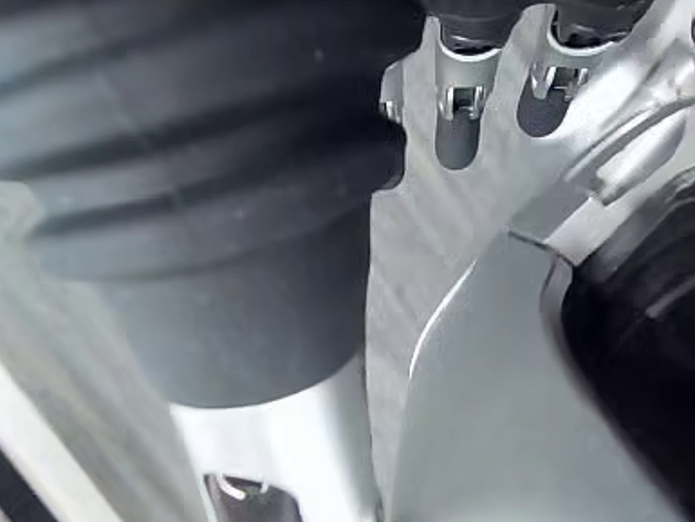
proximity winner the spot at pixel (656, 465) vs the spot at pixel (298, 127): The spot at pixel (298, 127).
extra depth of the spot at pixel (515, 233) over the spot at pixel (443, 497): 6.5cm.
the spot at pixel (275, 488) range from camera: 7.5cm.
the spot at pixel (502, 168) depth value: 58.4cm.
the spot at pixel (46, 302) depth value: 105.7cm.
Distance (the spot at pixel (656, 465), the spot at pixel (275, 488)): 8.3cm.
